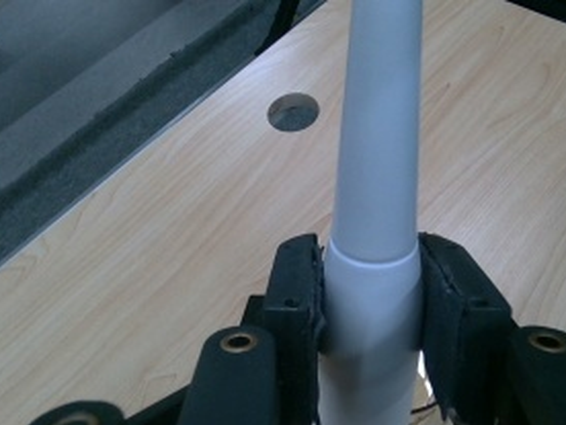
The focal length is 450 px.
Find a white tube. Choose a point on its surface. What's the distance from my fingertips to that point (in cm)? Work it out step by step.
Where the fingertips would meet: at (360, 276), depth ≈ 11.4 cm
White tube: at (368, 362), depth ≈ 9.6 cm
Ahead = object depth − fingertip depth = 9.6 − 11.4 = -1.8 cm
Right of the fingertips ≈ 0.0 cm
Down from the fingertips ≈ 1.8 cm
Distance = √(ahead² + right² + down²) = √((-1.8)² + 0.0² + 1.8²) = 2.5 cm
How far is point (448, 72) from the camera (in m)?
0.42
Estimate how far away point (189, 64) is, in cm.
135.7
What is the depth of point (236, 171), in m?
0.39
